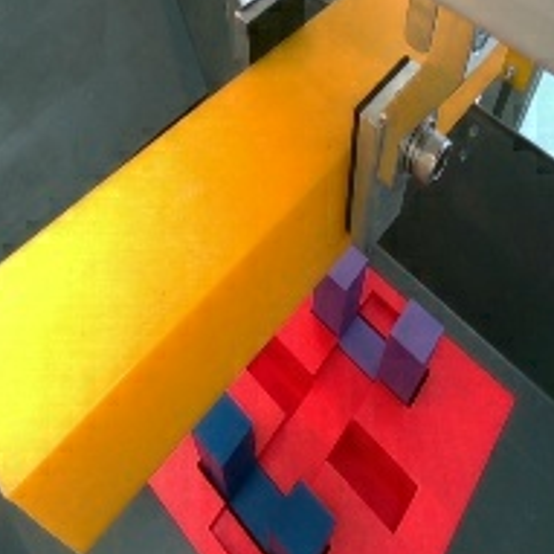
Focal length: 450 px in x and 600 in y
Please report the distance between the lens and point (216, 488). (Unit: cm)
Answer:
approx. 34.2 centimeters
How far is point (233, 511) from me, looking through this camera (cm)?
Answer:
approx. 34.3 centimeters
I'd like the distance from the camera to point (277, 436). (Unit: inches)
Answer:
approx. 14.3 inches
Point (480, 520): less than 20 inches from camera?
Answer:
yes
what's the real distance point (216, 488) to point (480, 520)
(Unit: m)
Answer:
approx. 0.223 meters
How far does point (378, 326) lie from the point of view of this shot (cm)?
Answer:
approx. 40.5 centimeters
